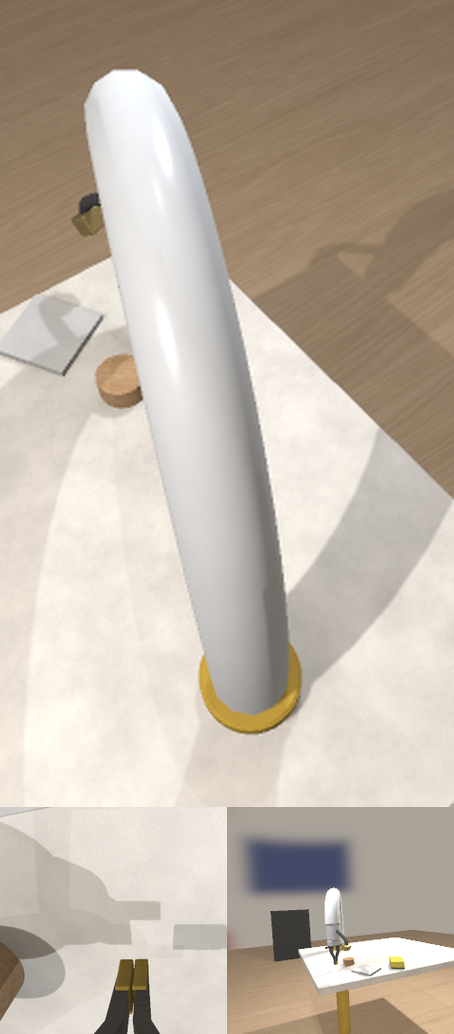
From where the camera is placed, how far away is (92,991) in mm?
163

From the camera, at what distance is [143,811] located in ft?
0.326

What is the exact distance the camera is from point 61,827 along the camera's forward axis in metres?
0.109

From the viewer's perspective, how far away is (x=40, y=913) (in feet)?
0.445

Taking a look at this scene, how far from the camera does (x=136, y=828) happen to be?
0.339 feet

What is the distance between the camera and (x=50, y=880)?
0.407ft

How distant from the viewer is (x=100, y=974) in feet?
0.506

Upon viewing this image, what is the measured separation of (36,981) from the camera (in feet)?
0.540

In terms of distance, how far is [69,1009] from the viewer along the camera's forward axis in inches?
6.93
